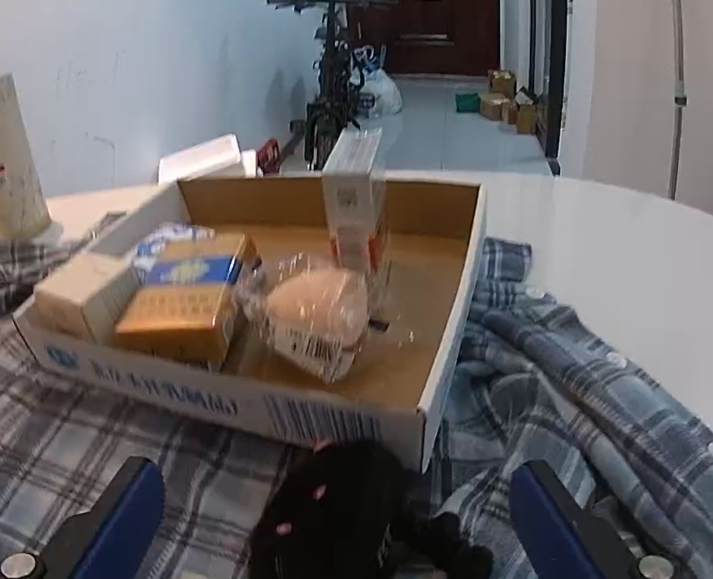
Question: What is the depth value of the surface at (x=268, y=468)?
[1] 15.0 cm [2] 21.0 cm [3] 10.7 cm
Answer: 2

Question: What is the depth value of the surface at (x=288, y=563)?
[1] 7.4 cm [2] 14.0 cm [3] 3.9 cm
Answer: 2

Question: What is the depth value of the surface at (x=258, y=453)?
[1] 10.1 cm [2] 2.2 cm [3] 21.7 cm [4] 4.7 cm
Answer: 3

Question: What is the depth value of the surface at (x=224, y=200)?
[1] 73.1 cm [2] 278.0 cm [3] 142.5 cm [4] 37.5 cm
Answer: 4

